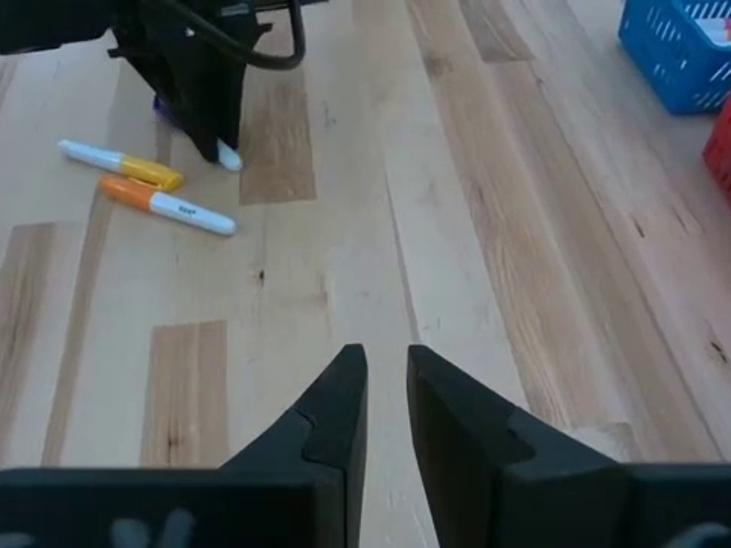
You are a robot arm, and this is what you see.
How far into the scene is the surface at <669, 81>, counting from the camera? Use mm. around 331 mm
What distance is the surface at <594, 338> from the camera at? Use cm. around 25 cm
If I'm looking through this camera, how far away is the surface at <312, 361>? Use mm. around 239 mm
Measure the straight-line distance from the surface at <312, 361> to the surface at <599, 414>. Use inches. around 5 in
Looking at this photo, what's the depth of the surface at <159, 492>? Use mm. around 35 mm
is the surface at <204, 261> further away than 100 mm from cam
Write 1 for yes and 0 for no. 1
